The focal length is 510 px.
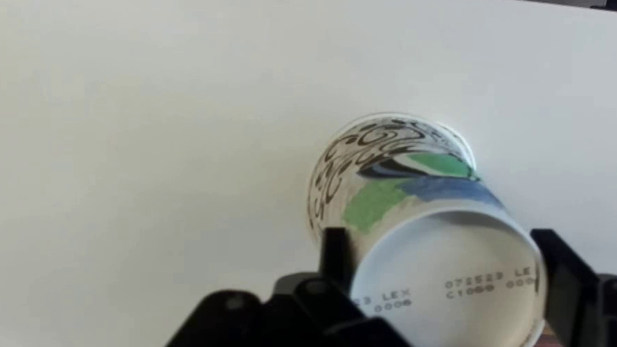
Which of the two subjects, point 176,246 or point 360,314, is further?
point 176,246

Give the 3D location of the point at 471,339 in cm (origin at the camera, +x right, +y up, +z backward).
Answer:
(5.1, -5.2, -15.2)

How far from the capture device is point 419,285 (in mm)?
150

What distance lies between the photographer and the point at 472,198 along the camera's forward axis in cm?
14.8

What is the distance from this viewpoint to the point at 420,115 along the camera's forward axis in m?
0.40

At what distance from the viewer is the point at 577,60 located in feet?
1.23

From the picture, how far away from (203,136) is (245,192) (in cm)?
5.7

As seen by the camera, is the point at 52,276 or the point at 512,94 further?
the point at 52,276

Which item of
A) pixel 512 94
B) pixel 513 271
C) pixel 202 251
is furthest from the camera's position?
pixel 202 251

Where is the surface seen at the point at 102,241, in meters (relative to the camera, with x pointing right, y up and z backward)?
(-0.179, -0.060, -0.454)

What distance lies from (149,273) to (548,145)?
0.35m

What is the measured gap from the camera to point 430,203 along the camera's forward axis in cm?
14.5

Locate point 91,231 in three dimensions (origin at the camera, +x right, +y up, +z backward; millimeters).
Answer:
(-188, -51, -453)

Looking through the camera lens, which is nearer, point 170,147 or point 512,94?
point 512,94

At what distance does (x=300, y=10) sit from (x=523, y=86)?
0.588 feet

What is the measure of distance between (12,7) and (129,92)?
10.6 centimetres

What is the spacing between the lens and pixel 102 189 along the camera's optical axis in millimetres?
443

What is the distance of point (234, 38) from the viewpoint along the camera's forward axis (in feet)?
1.32

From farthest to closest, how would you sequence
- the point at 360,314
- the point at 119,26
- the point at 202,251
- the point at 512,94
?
the point at 202,251 → the point at 119,26 → the point at 512,94 → the point at 360,314

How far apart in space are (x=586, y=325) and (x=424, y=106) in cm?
29.0

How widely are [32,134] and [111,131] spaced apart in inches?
2.65

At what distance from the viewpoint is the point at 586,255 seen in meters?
0.41

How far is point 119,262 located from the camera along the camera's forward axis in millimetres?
457
